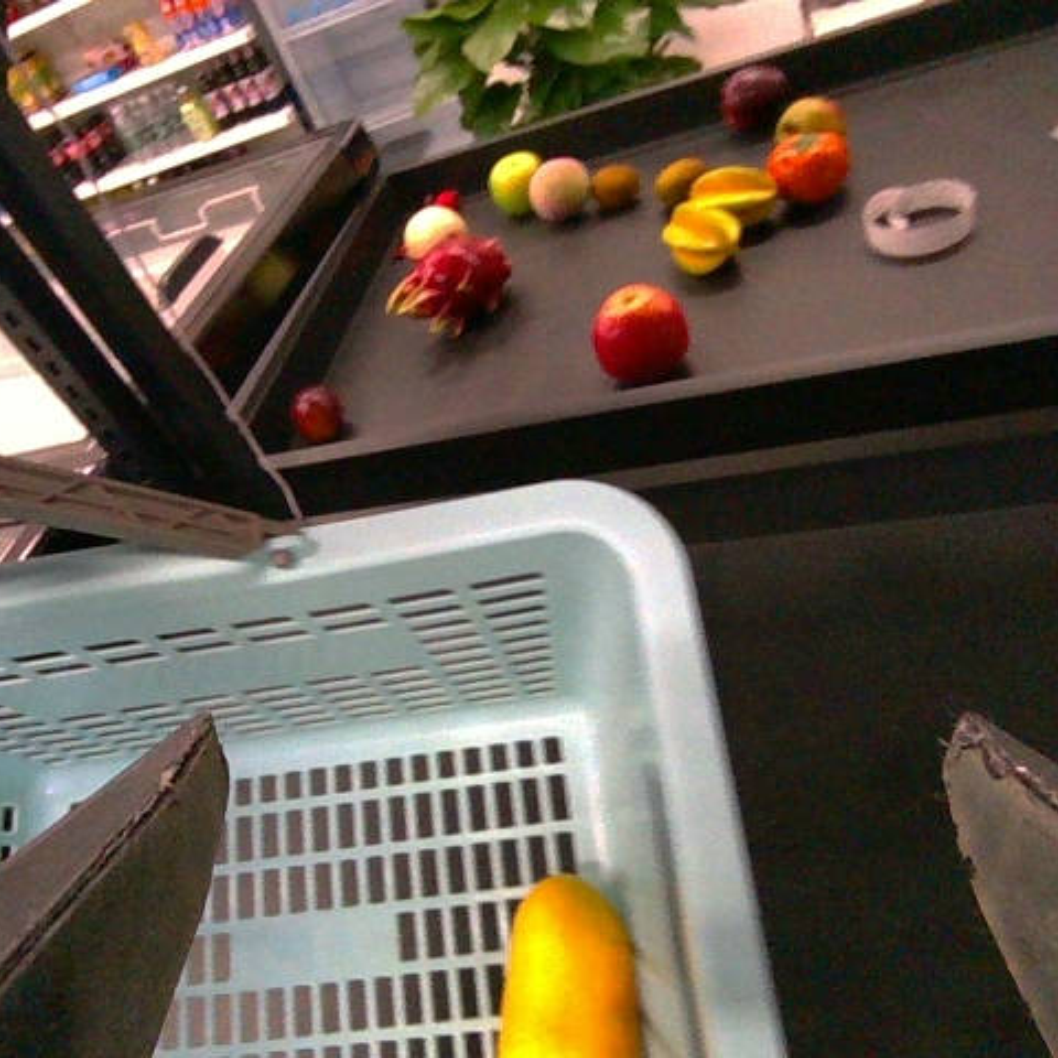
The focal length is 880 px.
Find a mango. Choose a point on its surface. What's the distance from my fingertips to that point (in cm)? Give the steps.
Where the fingertips would meet: at (563, 736), depth ≈ 10.0 cm
Mango: at (571, 970), depth ≈ 32.5 cm
Forward = object depth - fingertip depth = 32.5 - 10.0 = 22.5 cm
Right of the fingertips ≈ 2.1 cm
Down from the fingertips ≈ 13.8 cm
Distance = √(forward² + right² + down²) = √(22.5² + 2.1² + 13.8²) = 26.5 cm
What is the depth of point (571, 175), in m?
1.170
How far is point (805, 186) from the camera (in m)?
0.983
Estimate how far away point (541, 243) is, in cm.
116.7
